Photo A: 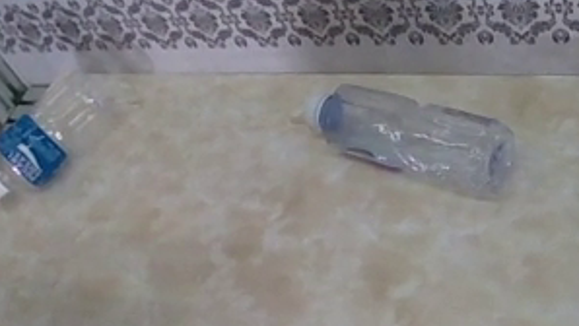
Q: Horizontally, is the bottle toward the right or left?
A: right
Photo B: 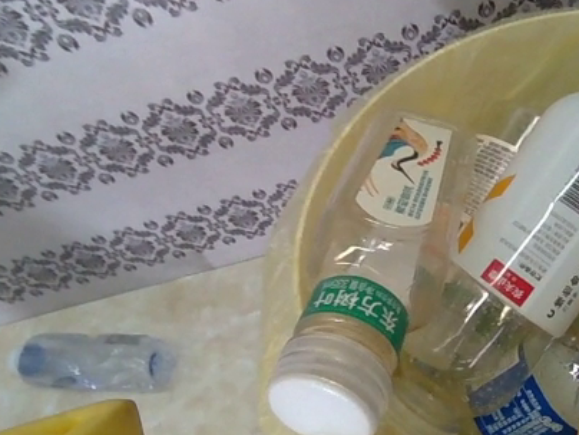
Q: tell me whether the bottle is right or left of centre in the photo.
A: left
